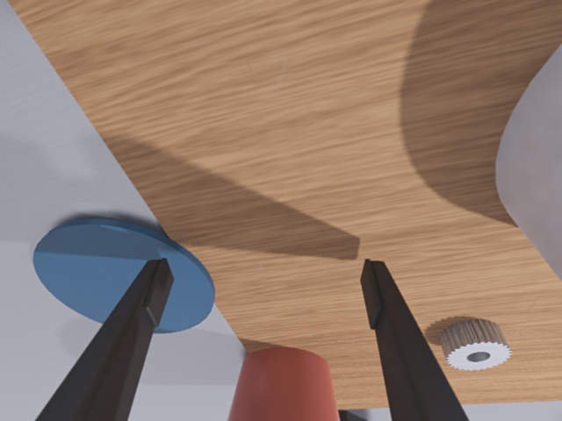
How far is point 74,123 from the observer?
0.381ft

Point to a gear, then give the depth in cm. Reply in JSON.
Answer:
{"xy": [471, 341], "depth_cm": 17.3}

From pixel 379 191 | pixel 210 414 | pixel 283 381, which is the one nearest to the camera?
pixel 379 191

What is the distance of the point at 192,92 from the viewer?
0.106 meters

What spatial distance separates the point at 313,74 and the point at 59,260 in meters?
0.152

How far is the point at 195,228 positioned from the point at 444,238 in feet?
0.370

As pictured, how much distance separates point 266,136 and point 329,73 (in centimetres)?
3.0

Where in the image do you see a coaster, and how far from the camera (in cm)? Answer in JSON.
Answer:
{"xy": [111, 263], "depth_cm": 15.9}

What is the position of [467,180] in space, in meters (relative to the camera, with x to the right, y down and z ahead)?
(0.072, -0.012, 0.122)

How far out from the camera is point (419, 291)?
167 millimetres

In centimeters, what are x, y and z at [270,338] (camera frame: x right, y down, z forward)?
(-0.7, 8.4, 20.7)

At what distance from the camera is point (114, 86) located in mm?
106

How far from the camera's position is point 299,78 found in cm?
10.1

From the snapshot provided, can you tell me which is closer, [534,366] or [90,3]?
[90,3]

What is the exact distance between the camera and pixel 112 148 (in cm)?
12.1

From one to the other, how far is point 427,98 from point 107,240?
0.478 feet

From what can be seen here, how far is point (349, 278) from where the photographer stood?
6.42 inches

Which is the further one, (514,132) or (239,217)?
(239,217)

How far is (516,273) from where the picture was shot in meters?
0.154
